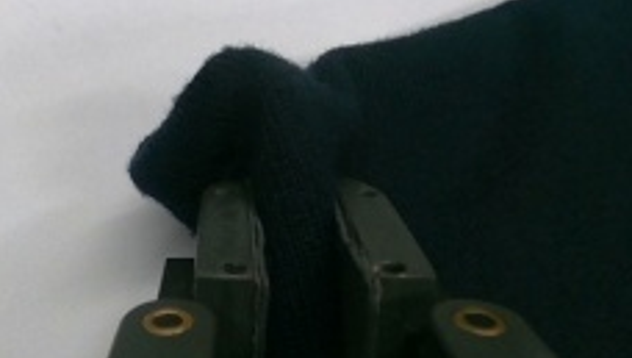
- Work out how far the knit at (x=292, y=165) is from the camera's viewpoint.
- 9.3 centimeters.
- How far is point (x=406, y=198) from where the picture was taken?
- 12.4 centimeters.
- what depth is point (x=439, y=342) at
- 7.0 centimeters.
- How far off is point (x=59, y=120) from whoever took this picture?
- 13.2 centimeters.
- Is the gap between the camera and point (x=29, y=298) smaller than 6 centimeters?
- No.
